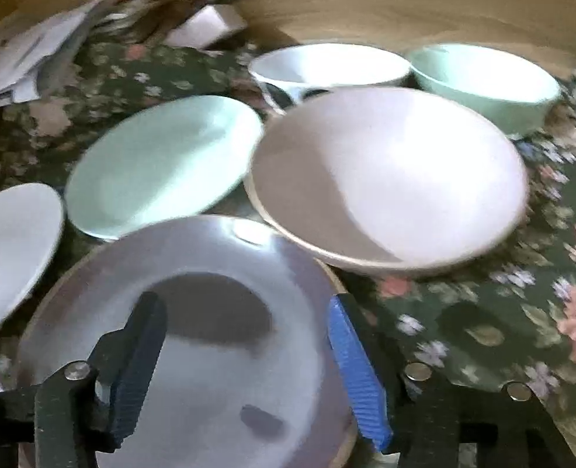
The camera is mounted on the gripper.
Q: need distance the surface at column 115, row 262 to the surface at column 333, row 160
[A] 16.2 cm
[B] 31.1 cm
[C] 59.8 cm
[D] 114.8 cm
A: A
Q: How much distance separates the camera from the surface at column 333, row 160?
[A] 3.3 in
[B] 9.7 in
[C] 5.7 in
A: B
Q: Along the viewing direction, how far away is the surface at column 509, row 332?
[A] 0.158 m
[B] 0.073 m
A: A
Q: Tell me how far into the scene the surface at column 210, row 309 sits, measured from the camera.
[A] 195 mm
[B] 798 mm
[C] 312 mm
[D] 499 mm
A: A
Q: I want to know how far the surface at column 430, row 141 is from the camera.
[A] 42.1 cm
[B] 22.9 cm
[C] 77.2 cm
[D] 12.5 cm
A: B
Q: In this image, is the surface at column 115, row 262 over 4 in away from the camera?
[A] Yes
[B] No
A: A
